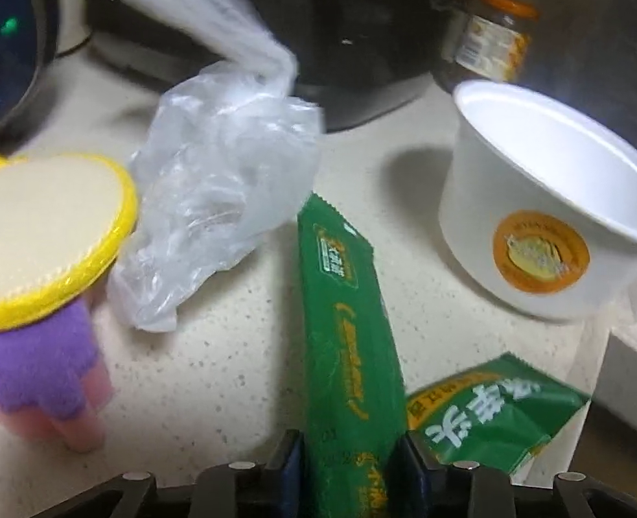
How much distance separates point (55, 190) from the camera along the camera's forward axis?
0.180 m

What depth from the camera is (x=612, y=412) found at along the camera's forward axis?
0.266m

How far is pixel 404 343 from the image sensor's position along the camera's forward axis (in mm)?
215

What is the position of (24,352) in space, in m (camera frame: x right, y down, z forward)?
(-0.103, 0.029, 0.144)

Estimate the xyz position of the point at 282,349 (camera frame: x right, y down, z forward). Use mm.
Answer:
(-16, 38, 203)

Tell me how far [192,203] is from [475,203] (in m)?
0.129

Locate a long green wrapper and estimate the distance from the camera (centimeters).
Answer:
[347, 315], 16.6 centimeters

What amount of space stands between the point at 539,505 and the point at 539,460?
0.112m

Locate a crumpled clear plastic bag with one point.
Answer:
[217, 166]

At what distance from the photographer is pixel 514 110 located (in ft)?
0.898

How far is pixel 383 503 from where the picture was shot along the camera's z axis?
11.7 cm

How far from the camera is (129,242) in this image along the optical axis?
0.169 metres

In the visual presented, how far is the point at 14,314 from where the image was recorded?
5.59 inches

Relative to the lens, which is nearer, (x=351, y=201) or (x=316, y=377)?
(x=316, y=377)

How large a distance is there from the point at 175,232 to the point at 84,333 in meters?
0.049

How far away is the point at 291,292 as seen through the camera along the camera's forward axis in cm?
22.7

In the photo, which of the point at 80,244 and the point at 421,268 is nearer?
the point at 80,244

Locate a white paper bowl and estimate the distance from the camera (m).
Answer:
[554, 211], 0.186 m

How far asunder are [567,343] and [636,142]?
203mm

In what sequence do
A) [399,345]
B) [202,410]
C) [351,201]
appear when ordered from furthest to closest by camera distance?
[351,201] > [399,345] > [202,410]
